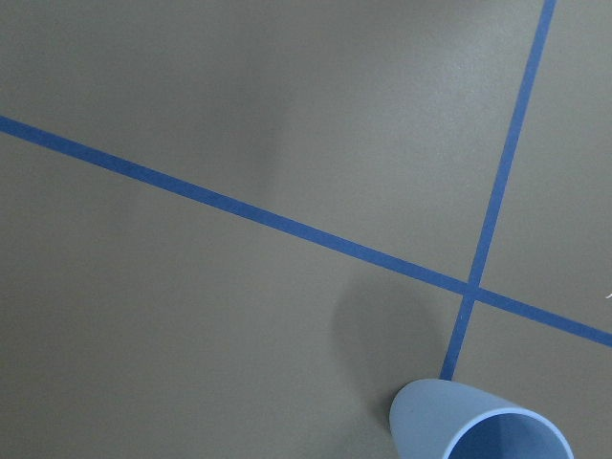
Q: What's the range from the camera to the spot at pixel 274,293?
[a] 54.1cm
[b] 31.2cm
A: [b] 31.2cm
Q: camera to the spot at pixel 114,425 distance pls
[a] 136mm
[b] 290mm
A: [b] 290mm
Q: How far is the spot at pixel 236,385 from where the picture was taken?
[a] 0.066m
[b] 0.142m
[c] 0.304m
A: [c] 0.304m
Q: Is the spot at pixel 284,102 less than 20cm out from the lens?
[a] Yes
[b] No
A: [b] No
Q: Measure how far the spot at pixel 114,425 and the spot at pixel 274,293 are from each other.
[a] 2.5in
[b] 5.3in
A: [b] 5.3in
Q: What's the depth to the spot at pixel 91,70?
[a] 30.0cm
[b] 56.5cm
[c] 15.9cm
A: [a] 30.0cm
